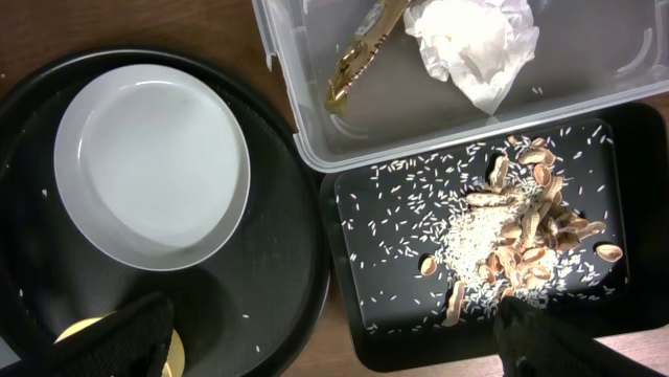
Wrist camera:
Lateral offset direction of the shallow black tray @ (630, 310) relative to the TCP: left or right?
Right

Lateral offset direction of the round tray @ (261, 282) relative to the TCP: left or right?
Left

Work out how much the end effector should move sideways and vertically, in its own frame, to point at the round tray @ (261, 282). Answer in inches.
2.8 inches left / 6.0 inches down

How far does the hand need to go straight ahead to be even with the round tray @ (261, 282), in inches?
7.6 inches

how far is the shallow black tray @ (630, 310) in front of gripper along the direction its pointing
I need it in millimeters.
160 millimeters

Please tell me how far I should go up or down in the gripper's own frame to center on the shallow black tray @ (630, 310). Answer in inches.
6.1 inches down

